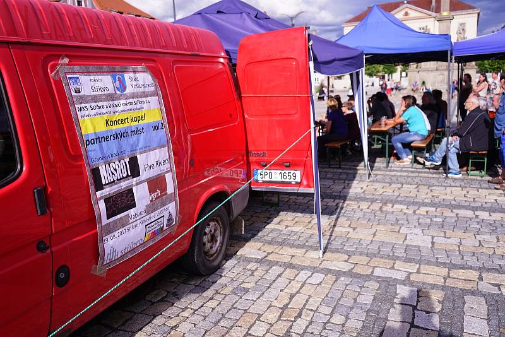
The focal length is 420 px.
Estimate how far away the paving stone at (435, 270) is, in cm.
473.0
